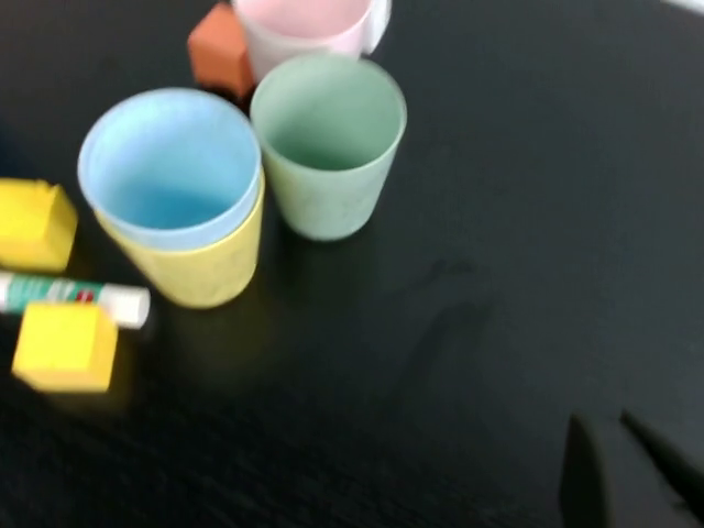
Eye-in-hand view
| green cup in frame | YES. |
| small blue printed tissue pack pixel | Not in view. |
